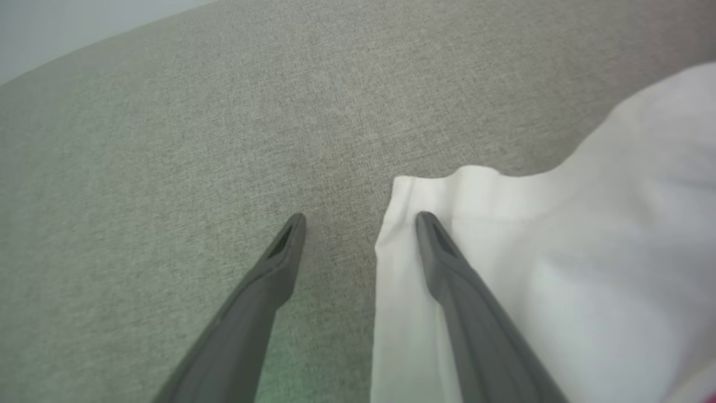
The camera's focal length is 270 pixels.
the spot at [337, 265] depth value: 10.1 cm
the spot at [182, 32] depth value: 17.8 cm
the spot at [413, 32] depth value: 14.6 cm
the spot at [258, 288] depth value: 7.4 cm
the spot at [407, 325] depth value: 9.0 cm
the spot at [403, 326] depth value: 9.0 cm
